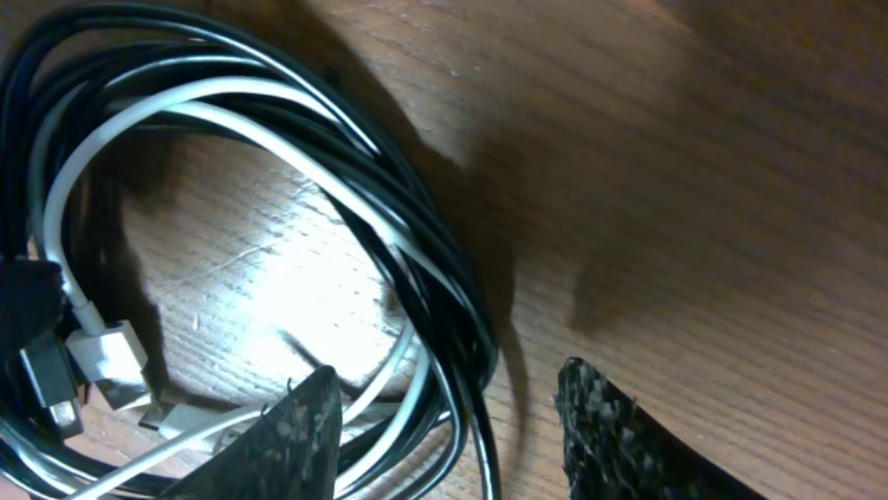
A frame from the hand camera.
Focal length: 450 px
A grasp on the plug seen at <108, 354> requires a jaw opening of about 1.6 centimetres.
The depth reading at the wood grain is 9.5 centimetres.
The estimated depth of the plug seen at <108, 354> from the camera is 11.5 centimetres.
